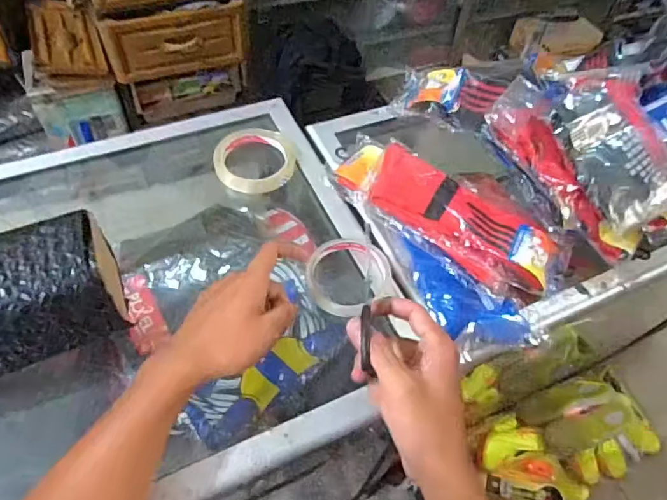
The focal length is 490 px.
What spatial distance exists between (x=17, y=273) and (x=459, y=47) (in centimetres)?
220.3

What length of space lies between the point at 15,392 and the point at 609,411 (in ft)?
4.05

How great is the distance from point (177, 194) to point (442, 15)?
133.9 centimetres

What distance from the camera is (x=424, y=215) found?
1.817 ft

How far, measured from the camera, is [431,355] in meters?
0.38

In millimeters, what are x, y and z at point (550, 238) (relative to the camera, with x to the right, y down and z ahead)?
(251, -14, 568)

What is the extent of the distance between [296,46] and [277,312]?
4.880 feet

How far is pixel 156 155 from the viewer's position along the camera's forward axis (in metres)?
2.00

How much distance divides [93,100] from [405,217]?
1376mm

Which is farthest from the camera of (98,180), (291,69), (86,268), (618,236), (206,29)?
(98,180)

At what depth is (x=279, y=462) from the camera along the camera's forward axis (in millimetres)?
421

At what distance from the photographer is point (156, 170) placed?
2006mm

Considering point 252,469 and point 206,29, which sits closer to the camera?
point 252,469

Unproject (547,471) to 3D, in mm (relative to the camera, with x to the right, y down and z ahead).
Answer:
(526, 545, 1209)

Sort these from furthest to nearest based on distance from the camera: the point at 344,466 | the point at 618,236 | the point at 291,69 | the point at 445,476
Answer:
the point at 291,69
the point at 344,466
the point at 618,236
the point at 445,476

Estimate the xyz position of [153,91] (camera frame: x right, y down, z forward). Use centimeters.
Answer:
(-61.2, -53.6, 166.7)

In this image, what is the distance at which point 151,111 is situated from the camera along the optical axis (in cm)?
169.5

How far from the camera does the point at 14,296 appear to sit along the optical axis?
0.39 meters

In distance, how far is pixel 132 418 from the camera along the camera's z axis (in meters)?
0.36

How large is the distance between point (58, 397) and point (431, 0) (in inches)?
77.48

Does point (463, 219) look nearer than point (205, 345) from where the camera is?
No

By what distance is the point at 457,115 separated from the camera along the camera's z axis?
24.57 inches

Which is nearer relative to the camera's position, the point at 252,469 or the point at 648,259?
the point at 252,469
